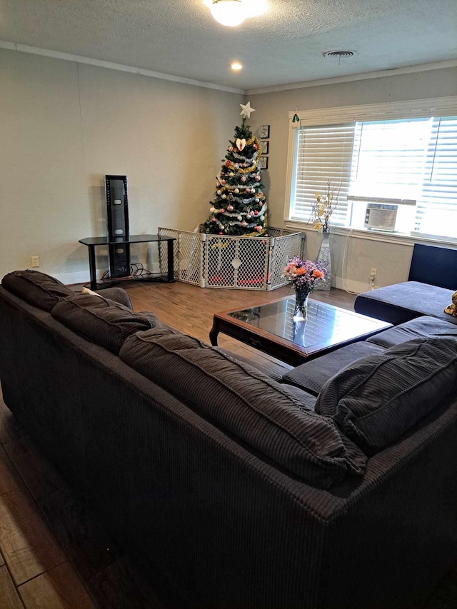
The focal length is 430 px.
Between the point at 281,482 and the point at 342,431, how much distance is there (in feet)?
0.74

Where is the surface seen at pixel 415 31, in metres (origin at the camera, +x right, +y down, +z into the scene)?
(1.41, -2.07, 3.22)

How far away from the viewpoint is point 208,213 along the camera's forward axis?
6.16 meters

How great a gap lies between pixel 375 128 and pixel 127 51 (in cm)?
275

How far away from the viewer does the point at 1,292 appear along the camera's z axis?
82.0 inches

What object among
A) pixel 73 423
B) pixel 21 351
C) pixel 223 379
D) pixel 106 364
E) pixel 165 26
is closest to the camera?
pixel 223 379

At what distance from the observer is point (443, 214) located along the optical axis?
4352mm

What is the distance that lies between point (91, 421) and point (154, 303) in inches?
119

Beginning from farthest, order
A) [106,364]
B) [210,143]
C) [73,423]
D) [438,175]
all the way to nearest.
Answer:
1. [210,143]
2. [438,175]
3. [73,423]
4. [106,364]

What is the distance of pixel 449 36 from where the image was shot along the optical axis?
332 centimetres

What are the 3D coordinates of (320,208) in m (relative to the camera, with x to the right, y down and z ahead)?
(1.16, -1.21, 5.34)

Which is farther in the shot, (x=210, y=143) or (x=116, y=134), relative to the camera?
(x=210, y=143)

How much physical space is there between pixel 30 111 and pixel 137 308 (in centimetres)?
233

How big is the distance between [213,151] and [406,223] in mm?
2822

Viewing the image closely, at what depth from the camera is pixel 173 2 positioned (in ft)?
9.22

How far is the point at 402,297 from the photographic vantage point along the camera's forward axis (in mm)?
3402

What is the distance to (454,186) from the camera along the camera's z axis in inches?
166

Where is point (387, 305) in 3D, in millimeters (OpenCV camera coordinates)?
(1235, 11, 3305)

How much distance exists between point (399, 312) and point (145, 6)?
9.30 ft

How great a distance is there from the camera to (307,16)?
9.82ft

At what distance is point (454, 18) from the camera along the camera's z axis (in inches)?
115

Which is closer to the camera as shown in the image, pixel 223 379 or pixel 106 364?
pixel 223 379

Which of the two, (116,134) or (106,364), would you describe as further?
(116,134)
